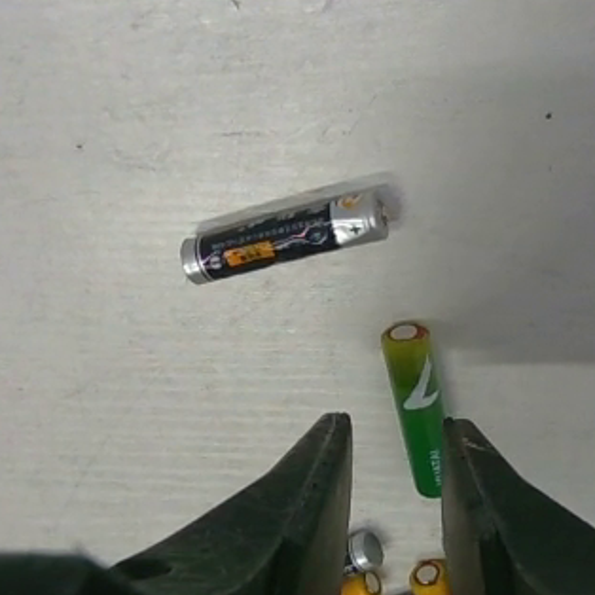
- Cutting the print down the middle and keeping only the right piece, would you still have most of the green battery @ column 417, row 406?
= yes
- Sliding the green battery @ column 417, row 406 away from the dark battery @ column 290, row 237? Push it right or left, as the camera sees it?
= right
